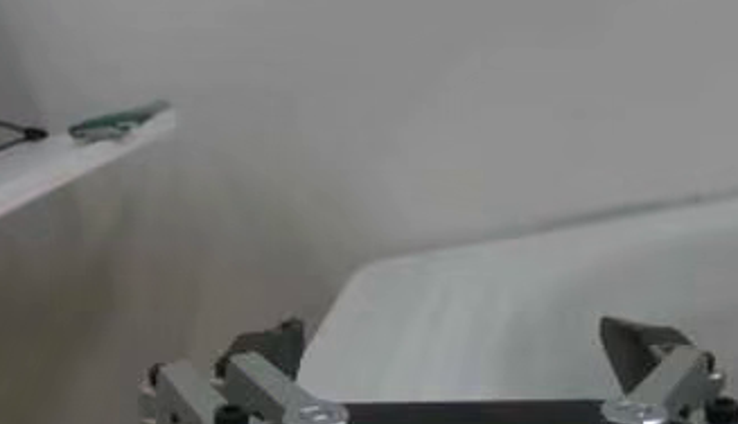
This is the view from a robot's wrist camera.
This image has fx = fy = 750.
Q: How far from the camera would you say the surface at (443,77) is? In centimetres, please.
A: Approximately 71 centimetres
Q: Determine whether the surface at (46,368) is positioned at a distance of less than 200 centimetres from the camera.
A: Yes
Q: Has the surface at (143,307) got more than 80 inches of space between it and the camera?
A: No
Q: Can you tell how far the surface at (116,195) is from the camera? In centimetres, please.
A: Approximately 86 centimetres
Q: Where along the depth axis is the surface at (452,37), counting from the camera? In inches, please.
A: Approximately 27 inches
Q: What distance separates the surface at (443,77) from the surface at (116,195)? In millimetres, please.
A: Approximately 405 millimetres
